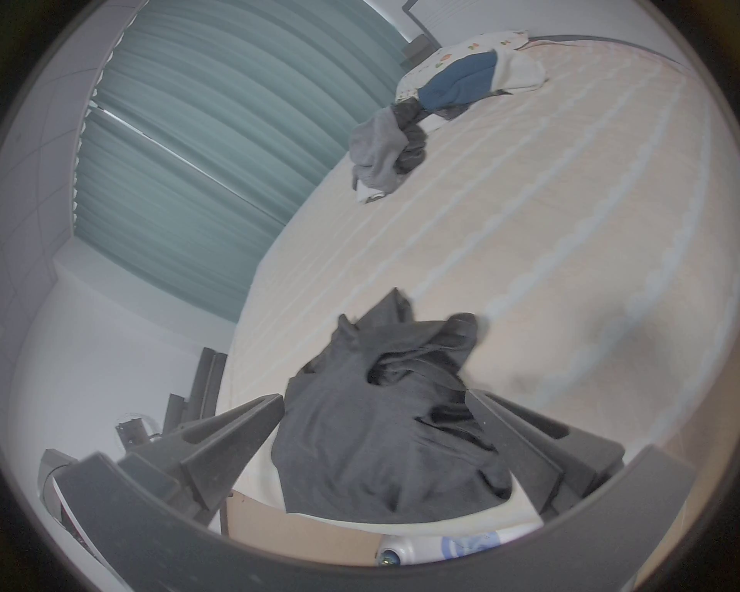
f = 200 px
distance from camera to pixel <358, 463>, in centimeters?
The z-distance from the camera to pixel <358, 463> is 15.8 cm.
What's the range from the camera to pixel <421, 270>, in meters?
Pixel <421, 270> is at a depth of 0.237 m.
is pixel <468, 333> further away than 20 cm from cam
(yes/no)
No.
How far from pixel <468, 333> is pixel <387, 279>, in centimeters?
The Euclidean distance from pixel <387, 279> to pixel <468, 333> measures 14.3 cm.
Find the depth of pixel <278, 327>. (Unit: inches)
The distance between the lens and pixel <278, 327> is 20.0 in.
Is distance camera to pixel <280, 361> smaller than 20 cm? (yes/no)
No.
